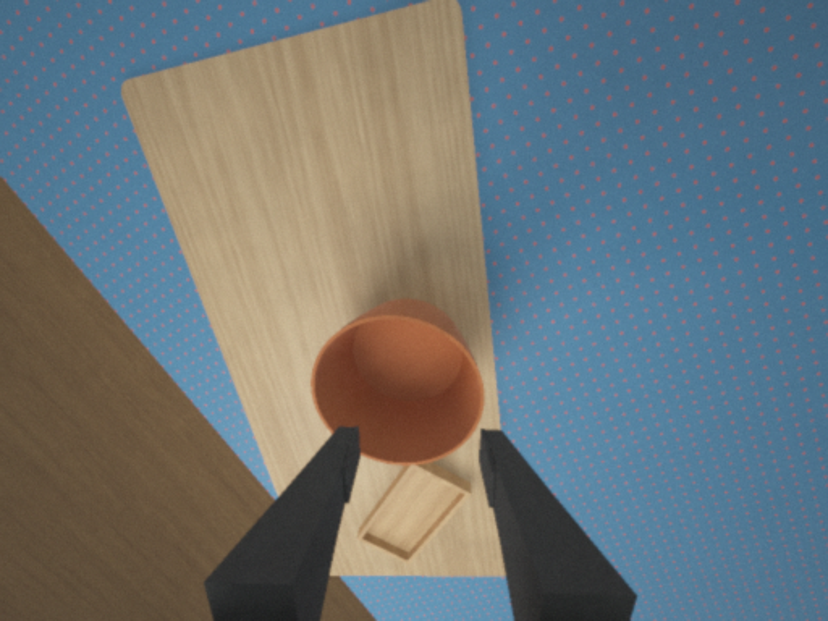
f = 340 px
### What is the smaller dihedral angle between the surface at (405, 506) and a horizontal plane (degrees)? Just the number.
0

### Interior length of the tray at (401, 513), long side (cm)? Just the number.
10.4

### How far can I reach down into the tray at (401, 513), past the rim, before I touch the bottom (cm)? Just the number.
0.8

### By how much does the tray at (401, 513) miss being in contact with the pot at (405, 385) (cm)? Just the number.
5.5

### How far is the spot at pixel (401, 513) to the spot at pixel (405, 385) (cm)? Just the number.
14.1

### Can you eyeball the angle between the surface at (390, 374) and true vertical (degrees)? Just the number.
90

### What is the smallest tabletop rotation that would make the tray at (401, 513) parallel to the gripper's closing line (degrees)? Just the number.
62

